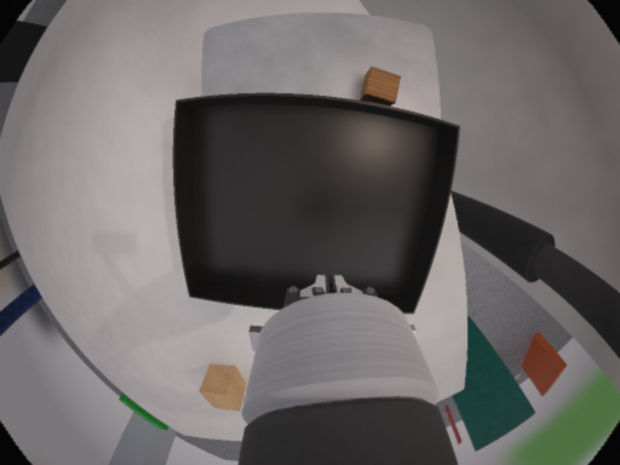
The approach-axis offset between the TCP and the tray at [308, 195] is 84 millimeters.
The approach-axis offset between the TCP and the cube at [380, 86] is 62 millimeters.
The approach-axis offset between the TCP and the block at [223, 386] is 34 millimeters.
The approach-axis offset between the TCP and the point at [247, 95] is 52 millimeters.
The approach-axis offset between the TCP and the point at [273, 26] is 92 millimeters.
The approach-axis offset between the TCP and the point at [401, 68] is 90 millimeters.
